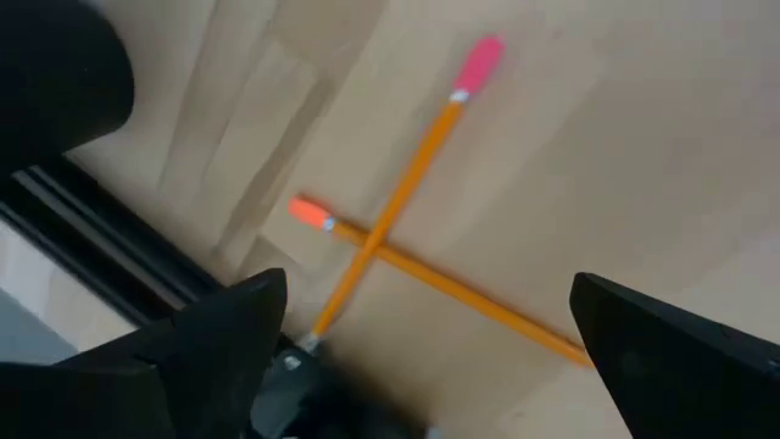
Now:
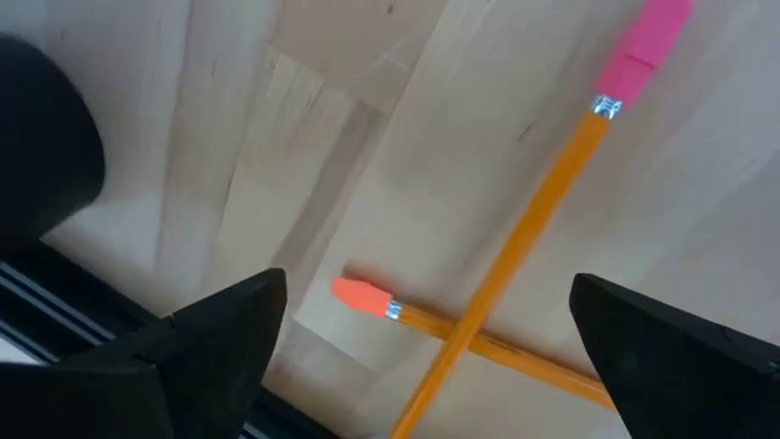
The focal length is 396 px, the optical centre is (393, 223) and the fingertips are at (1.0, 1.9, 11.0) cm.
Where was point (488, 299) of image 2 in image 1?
[390, 218]
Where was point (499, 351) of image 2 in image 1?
[396, 258]
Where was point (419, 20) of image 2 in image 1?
[361, 33]
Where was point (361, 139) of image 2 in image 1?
[318, 104]
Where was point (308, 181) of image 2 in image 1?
[281, 129]
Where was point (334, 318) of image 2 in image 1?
[288, 230]
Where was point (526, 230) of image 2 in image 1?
[414, 175]
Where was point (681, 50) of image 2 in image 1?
[503, 71]
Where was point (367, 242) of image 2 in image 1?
[316, 173]
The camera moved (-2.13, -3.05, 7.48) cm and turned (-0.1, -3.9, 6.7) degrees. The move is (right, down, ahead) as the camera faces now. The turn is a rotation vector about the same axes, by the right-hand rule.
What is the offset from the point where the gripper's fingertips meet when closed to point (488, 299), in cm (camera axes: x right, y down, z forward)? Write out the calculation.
Match in image 1: (390, 218)
Lens distortion: small
Corrected for the turn = (390, 218) rotated by (0.1, 3.9, -6.7) degrees = (416, 216)
Disparity in y = 216 − 299 = -83 px
Pixels from centre = 216 − 223 = -7 px
Depth = (focal length × move down − pixels from centre × move ahead) ÷ disparity = (396 × (-3.05) − (-7) × 7.48) ÷ (-83) = (-1207.8 − (-52.36)) ÷ (-83) = -1155.44 ÷ (-83) = 13.9 cm
Right of the camera = (x − centre x) × depth ÷ focal length = (488 − 393) × 13.9 ÷ 396 = 3.3 cm
Down from the camera = (y − centre y) × depth ÷ focal length = (299 − 223) × 13.9 ÷ 396 = 2.7 cm
Offset = (right, down, depth) − fingertips = (3.3, 2.7, 13.9) − (1.0, 1.9, 11.0) = (2.3, 0.8, 2.9) cm
Between the fingers? no
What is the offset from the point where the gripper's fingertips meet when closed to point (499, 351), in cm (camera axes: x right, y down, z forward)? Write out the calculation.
Match in image 1: (396, 258)
Lens distortion: small
Corrected for the turn = (396, 258) rotated by (0.1, 3.9, -6.7) degrees = (427, 255)
Disparity in y = 255 − 351 = -96 px
Pixels from centre = 255 − 223 = 32 px
Depth = (focal length × move down − pixels from centre × move ahead) ÷ disparity = (396 × (-3.05) − 32 × 7.48) ÷ (-96) = (-1207.8 − 239.36) ÷ (-96) = -1447.16 ÷ (-96) = 15.1 cm
Right of the camera = (x − centre x) × depth ÷ focal length = (499 − 393) × 15.1 ÷ 396 = 4.0 cm
Down from the camera = (y − centre y) × depth ÷ focal length = (351 − 223) × 15.1 ÷ 396 = 4.9 cm
Offset = (right, down, depth) − fingertips = (4.0, 4.9, 15.1) − (1.0, 1.9, 11.0) = (3.0, 3.0, 4.1) cm
Between the fingers? no
